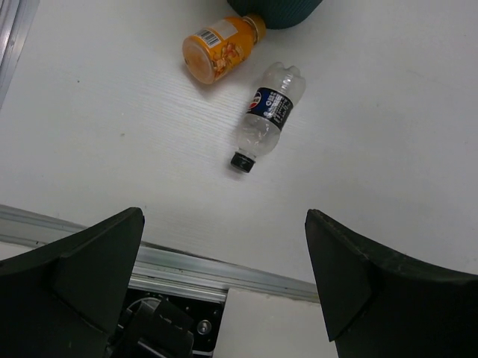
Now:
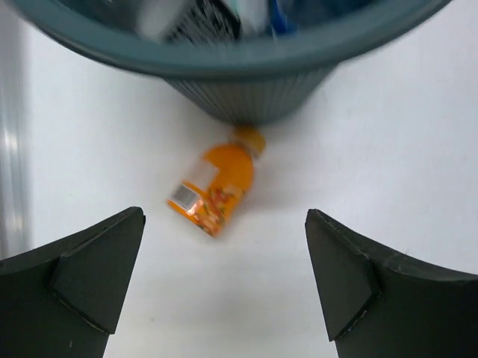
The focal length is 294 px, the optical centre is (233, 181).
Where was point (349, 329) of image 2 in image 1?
on the gripper
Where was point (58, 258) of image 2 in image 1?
on the gripper
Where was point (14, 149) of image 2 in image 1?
out of view
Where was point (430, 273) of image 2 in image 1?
on the gripper
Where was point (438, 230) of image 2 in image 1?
[348, 143]
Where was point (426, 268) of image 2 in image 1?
on the gripper
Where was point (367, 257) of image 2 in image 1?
on the gripper
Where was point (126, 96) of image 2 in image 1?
out of view
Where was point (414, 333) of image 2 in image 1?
on the gripper
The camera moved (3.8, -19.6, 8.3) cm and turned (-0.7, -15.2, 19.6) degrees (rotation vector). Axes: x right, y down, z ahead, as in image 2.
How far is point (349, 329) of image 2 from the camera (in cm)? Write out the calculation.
Match in image 1: it moves with the camera, so can't triangulate
Estimated depth ≈ 9.1 cm
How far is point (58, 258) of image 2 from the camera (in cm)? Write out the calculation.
Match in image 1: it moves with the camera, so can't triangulate
Estimated depth ≈ 8.2 cm
